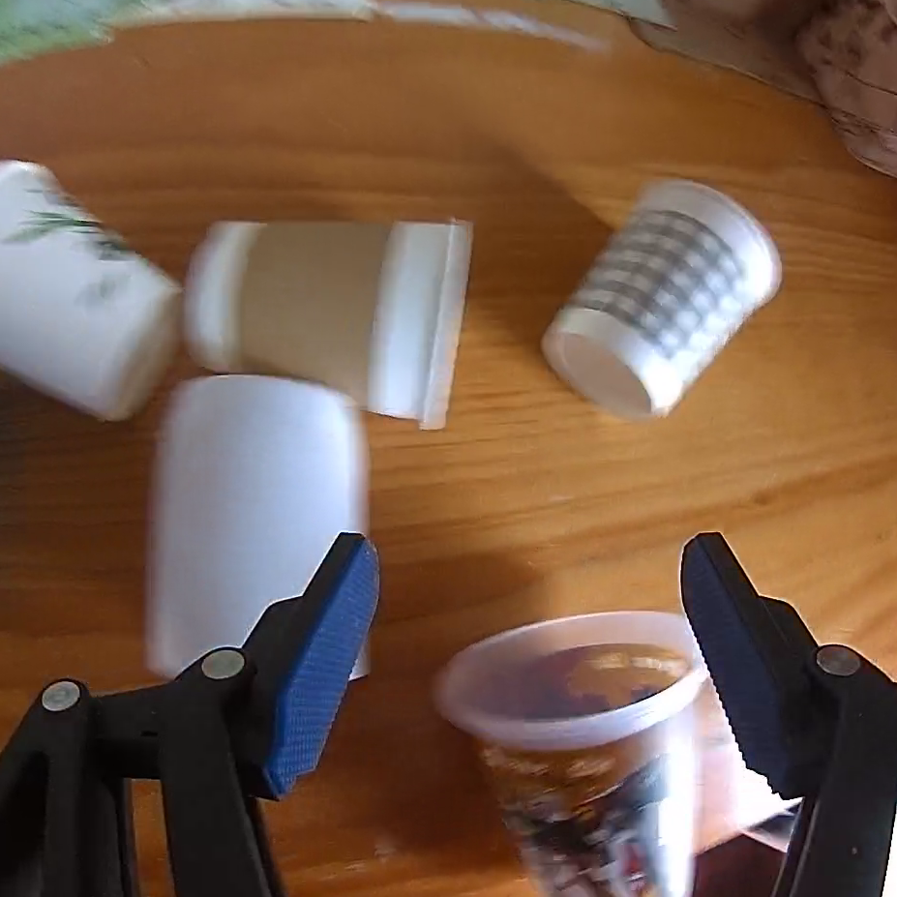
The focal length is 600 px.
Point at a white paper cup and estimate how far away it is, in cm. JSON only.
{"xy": [692, 262], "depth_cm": 21.8}
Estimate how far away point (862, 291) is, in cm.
35.3
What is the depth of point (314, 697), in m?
0.08
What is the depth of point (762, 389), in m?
0.29
